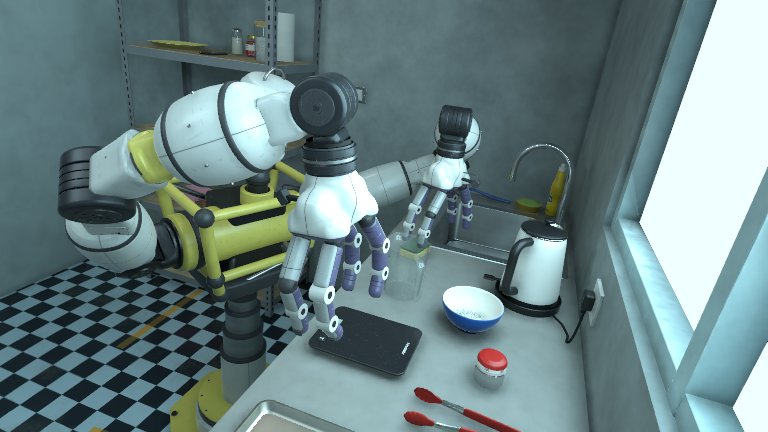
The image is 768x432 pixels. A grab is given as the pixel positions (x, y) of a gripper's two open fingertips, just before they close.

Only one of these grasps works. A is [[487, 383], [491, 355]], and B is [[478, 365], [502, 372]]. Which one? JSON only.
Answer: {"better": "A", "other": "too_narrow"}

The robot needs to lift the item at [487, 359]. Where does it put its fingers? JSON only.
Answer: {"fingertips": [[470, 362], [510, 375]]}

